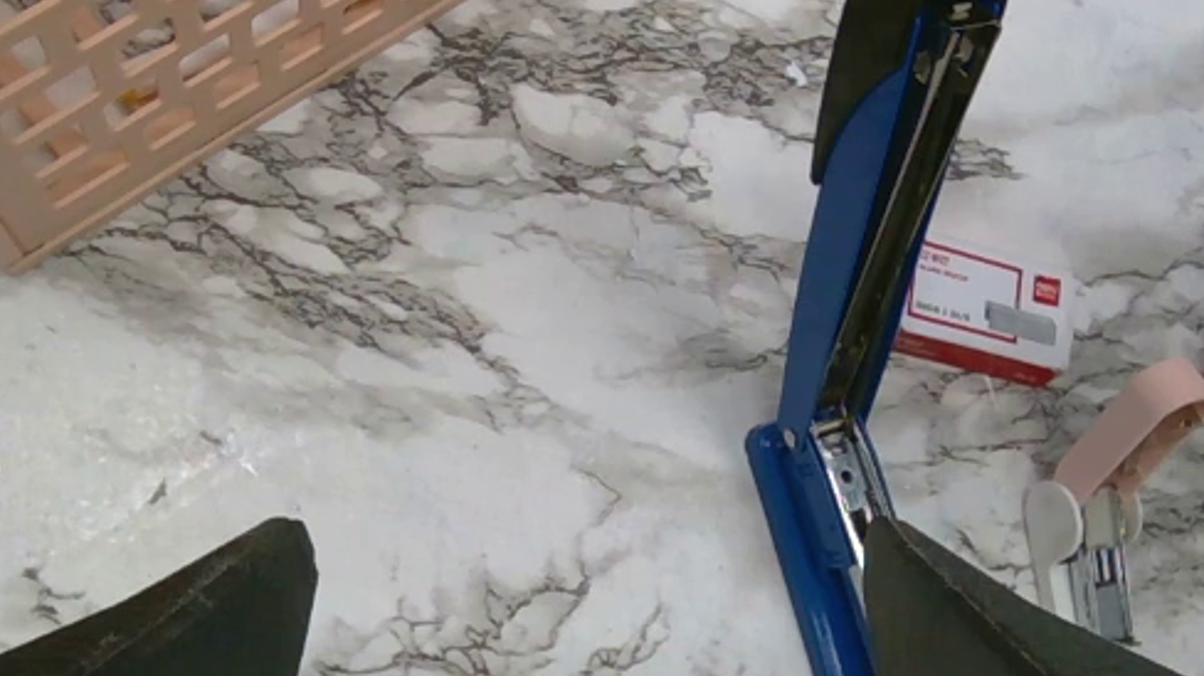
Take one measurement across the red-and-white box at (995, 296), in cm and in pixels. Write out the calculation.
True size ≈ 4.1 cm
Endpoints: (977, 370), (1006, 255)
Size in pixels = √((1006 - 977)² + (370 - 255)²) = 119 px
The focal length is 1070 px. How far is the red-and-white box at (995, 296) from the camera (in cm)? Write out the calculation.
Distance from the camera = focal length × true size / size in pixels = 1070 × 4.1 / 119 = 36.9 cm
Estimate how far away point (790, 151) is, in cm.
35.9
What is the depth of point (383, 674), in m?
0.293
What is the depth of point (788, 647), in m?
0.330
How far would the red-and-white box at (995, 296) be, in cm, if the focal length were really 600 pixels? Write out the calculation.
Distance from the camera = focal length × true size / size in pixels = 600 × 4.1 / 119 = 20.7 cm
